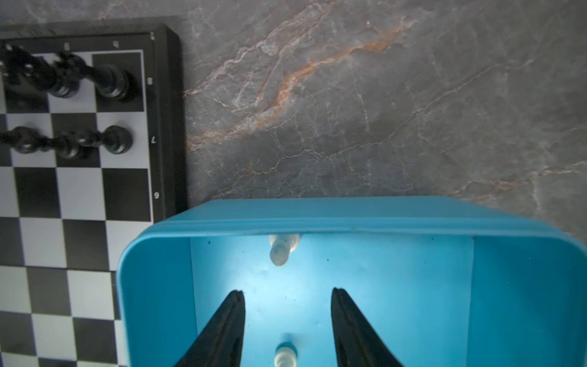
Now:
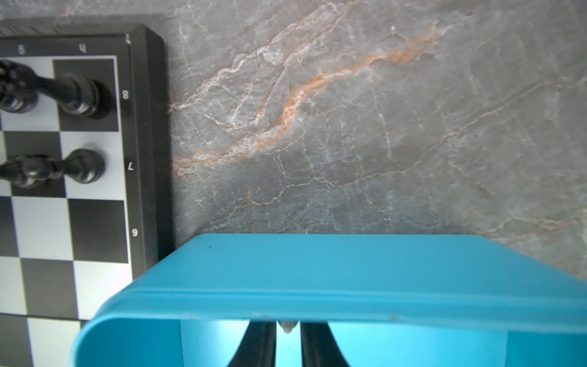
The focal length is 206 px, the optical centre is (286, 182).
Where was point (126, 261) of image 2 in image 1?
[149, 219]
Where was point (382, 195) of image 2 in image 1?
[362, 163]
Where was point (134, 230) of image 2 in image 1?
[156, 193]
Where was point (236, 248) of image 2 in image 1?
[240, 204]
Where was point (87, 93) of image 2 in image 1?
[120, 79]
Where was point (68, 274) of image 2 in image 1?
[102, 232]
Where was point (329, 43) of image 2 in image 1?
[316, 36]
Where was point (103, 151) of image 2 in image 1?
[131, 128]
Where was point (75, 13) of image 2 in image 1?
[106, 17]
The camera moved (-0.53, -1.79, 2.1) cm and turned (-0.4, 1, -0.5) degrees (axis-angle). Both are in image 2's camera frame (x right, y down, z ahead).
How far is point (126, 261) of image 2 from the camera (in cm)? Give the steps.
Same point in image 1: (149, 219)
Lens distortion: small
With the camera's turn undone = (149, 219) rotated by (0.4, -1, 0.5) degrees = (144, 217)
Parallax in y = 217 − 261 = -44 px
Pixels from centre = 217 − 182 = 35 px
Depth = (focal length × move down − pixels from centre × move ahead) ÷ parallax = (206 × (-1.79) − 35 × 2.1) ÷ (-44) = (-368.74 − 73.5) ÷ (-44) = -442.24 ÷ (-44) = 10.1 cm
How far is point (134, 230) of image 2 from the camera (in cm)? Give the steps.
Same point in image 1: (156, 193)
Lens distortion: small
With the camera's turn undone = (156, 193) rotated by (0.4, -1, 0.5) degrees = (151, 191)
Parallax in y = 191 − 230 = -39 px
Pixels from centre = 191 − 182 = 9 px
Depth = (focal length × move down − pixels from centre × move ahead) ÷ parallax = (206 × (-1.79) − 9 × 2.1) ÷ (-39) = (-368.74 − 18.9) ÷ (-39) = -387.64 ÷ (-39) = 9.9 cm
